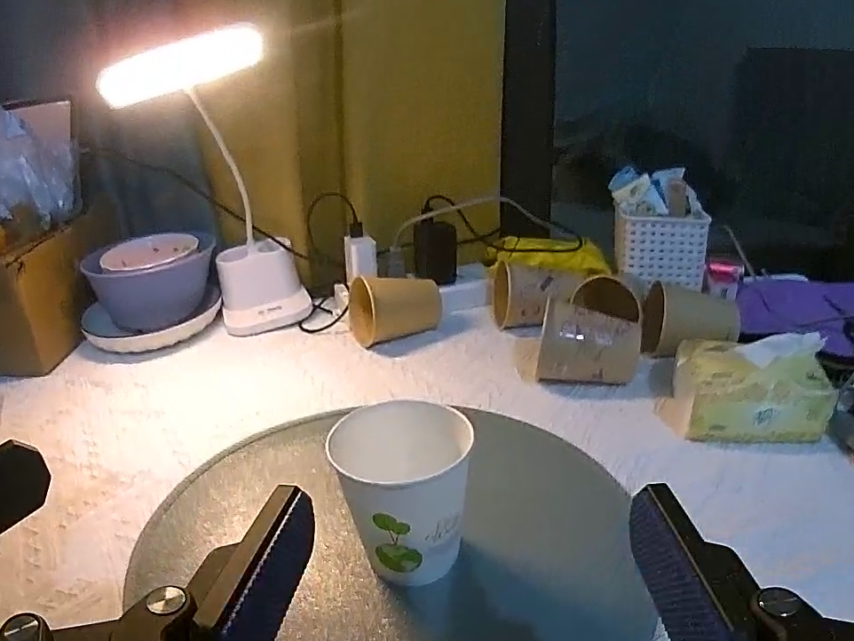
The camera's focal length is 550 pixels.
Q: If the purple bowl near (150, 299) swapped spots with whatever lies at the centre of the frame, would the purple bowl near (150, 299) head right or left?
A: right
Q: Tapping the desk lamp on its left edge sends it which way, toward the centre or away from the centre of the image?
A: toward the centre
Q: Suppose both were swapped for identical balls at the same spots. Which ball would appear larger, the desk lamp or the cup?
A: the cup
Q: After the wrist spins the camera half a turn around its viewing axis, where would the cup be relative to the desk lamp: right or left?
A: left
